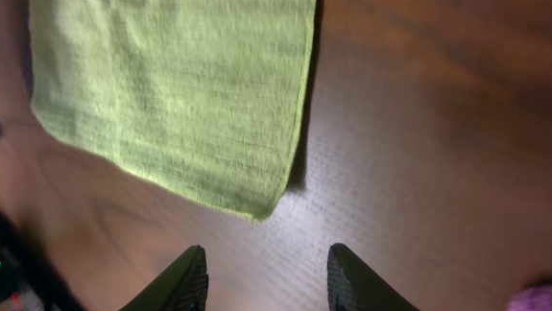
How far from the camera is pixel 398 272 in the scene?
16.6 cm

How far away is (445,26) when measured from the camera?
0.132 m

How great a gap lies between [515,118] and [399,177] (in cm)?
5.1

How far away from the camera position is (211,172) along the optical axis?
21.5cm

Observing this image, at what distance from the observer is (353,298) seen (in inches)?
2.77

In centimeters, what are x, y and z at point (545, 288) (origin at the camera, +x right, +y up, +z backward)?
(11.0, -5.4, -13.1)

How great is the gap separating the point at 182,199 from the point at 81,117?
13.9 centimetres

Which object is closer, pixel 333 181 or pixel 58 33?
pixel 333 181

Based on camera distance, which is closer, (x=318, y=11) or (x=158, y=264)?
(x=318, y=11)

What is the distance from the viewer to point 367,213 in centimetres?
16.7

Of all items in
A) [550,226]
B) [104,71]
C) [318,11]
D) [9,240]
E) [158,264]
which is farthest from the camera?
[9,240]

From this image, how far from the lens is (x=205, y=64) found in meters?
0.198

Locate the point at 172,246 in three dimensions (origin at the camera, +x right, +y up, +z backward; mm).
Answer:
(-88, -76, -259)

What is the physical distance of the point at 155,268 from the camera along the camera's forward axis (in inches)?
11.04

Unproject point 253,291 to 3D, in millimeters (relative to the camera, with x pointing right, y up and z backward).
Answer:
(-16, -97, -222)

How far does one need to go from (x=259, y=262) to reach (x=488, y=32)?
17.9 centimetres

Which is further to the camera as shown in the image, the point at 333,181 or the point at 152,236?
the point at 152,236

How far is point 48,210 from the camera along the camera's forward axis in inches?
14.61

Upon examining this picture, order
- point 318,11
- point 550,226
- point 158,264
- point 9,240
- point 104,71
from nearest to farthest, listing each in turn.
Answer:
1. point 550,226
2. point 318,11
3. point 104,71
4. point 158,264
5. point 9,240

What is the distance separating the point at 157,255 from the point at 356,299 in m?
0.246

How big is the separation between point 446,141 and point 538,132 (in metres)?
0.031

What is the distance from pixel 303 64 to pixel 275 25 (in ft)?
0.090

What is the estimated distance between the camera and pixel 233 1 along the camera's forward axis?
0.583 ft
